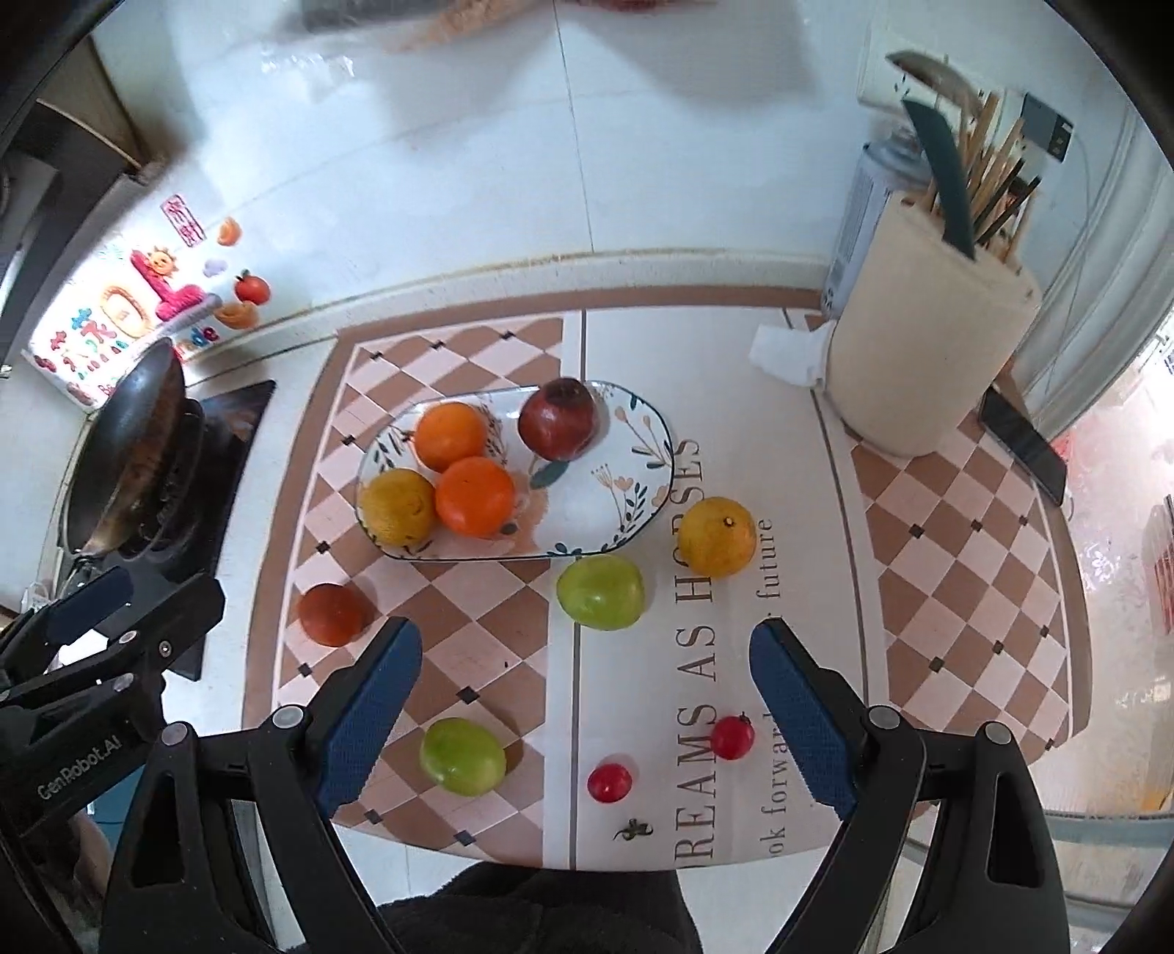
What's the minimum gripper opening that fits around the orange located at (475, 492)? Answer: 60 millimetres
How far does the orange located at (475, 492) sit from the yellow fruit located at (715, 534)? Answer: 174 millimetres
How far from the camera would you say the orange located at (475, 492) is? Answer: 327 millimetres
how wide is the green fruit located at (601, 591), more than 30 millimetres? (yes/no) Answer: Yes
